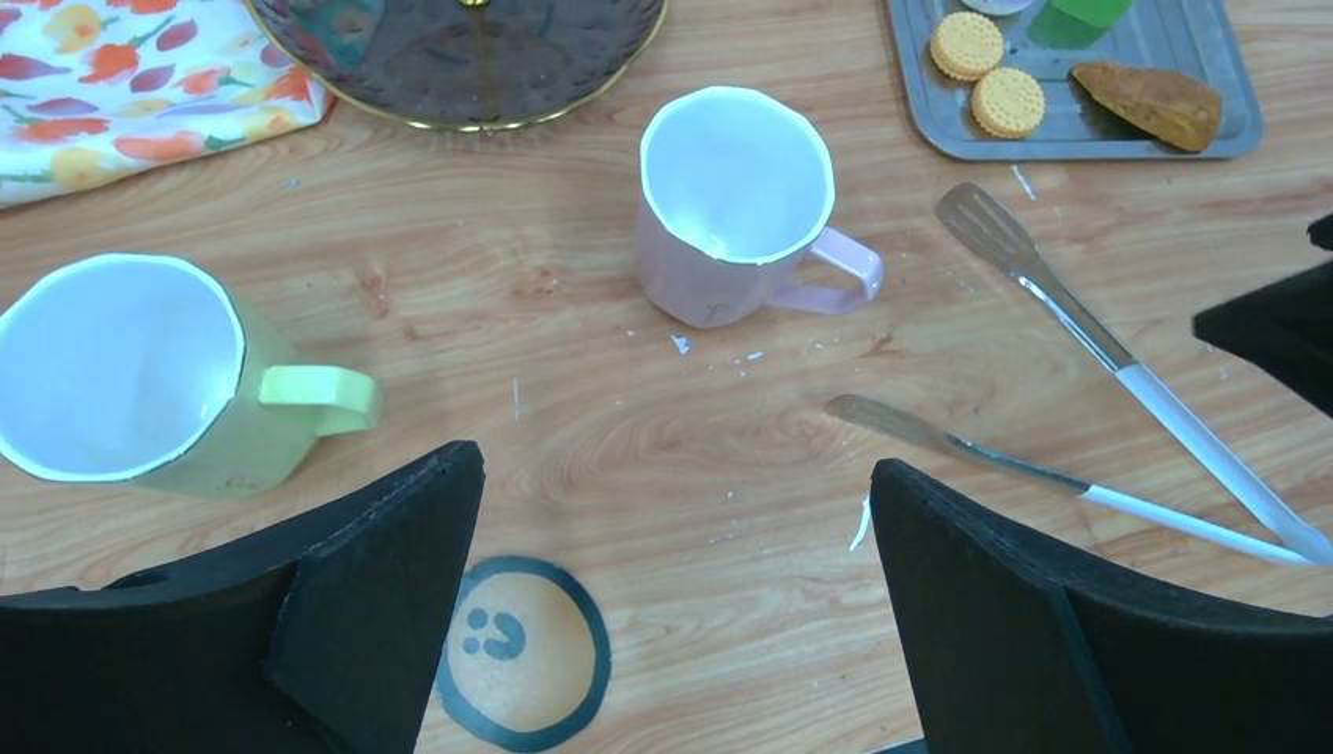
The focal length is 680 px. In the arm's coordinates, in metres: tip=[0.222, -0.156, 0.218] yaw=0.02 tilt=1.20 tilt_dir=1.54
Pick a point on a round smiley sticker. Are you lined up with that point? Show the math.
Round smiley sticker: pixel (519, 652)
Spot straight below the gripper: (626, 546)
Error right in the picture ≈ -0.049 m
Error up in the picture ≈ -0.051 m
Picture right, in the arm's axes = (cos(yaw), sin(yaw)) = (cos(0.02), sin(0.02)) = (1.000, 0.020)
Picture up, in the arm's axes = (-sin(yaw), cos(yaw)) = (-0.020, 1.000)
Move = error right × picture right + error up × picture up = -0.049 × (1.000, 0.020) + (-0.051) × (-0.020, 1.000) = (-0.048, -0.052) m
New position = tip + move = (0.222, -0.156) + (-0.048, -0.052) = (0.174, -0.208) m
Distance to move = √((-0.048)² + (-0.052)²) = 0.071 m
Lined up (within 0.02 m)? 0.071 ≥ 0.02, so no
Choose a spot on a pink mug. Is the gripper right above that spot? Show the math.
Pink mug: pixel (736, 204)
Spot straight below the gripper: (626, 546)
Error right in the picture ≈ 0.047 m
Error up in the picture ≈ 0.171 m
Picture right, in the arm's axes = (cos(yaw), sin(yaw)) = (cos(0.02), sin(0.02)) = (1.000, 0.020)
Picture up, in the arm's axes = (-sin(yaw), cos(yaw)) = (-0.020, 1.000)
Move = error right × picture right + error up × picture up = 0.047 × (1.000, 0.020) + 0.171 × (-0.020, 1.000) = (0.044, 0.172) m
New position = tip + move = (0.222, -0.156) + (0.044, 0.172) = (0.266, 0.016) m
Distance to move = √(0.044² + 0.172²) = 0.178 m
Lined up (within 0.02 m)? 0.178 ≥ 0.02, so no
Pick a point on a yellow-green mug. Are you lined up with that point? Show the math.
Yellow-green mug: pixel (142, 377)
Spot straight below the gripper: (626, 546)
Error right in the picture ≈ -0.216 m
Error up in the picture ≈ 0.060 m
Picture right, in the arm's axes = (cos(yaw), sin(yaw)) = (cos(0.02), sin(0.02)) = (1.000, 0.020)
Picture up, in the arm's axes = (-sin(yaw), cos(yaw)) = (-0.020, 1.000)
Move = error right × picture right + error up × picture up = -0.216 × (1.000, 0.020) + 0.060 × (-0.020, 1.000) = (-0.217, 0.056) m
New position = tip + move = (0.222, -0.156) + (-0.217, 0.056) = (0.005, -0.100) m
Distance to move = √((-0.217)² + 0.056²) = 0.224 m
Lined up (within 0.02 m)? 0.224 ≥ 0.02, so no
